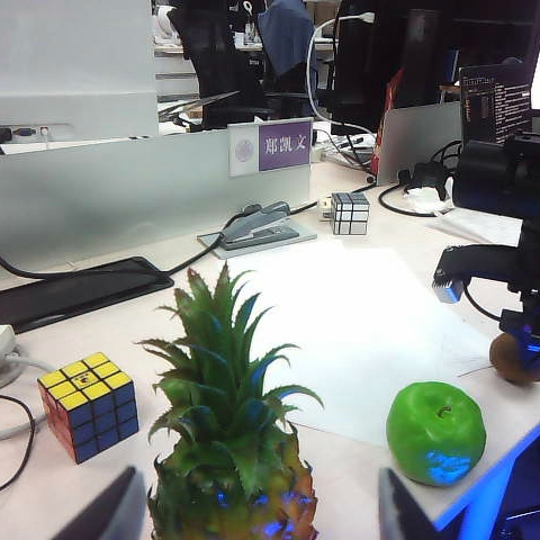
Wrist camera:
The glossy bright green apple is the destination. Which way should the spiky green crown be pushed: left or right?
right

Compared with the spiky green crown, is the glossy bright green apple farther from the camera or closer to it?
farther

